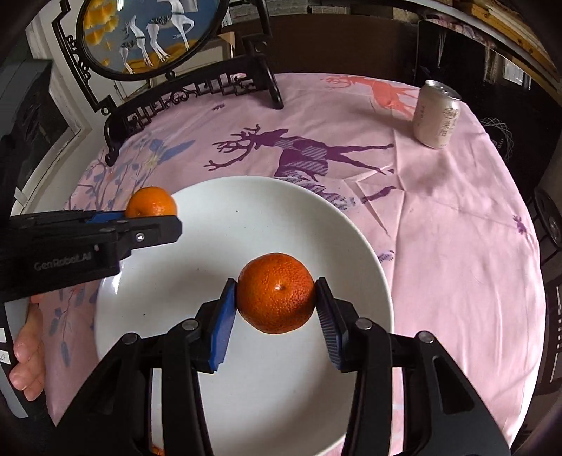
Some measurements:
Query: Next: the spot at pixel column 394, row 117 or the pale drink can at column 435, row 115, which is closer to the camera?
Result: the pale drink can at column 435, row 115
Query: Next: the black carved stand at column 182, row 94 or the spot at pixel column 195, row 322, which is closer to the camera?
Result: the spot at pixel column 195, row 322
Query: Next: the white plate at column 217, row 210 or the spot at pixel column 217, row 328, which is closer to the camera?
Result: the spot at pixel column 217, row 328
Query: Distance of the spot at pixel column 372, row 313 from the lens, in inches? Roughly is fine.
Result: 5 in
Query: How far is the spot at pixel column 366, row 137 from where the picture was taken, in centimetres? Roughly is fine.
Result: 25 cm
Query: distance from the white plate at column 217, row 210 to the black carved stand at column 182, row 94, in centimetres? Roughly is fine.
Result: 32 cm
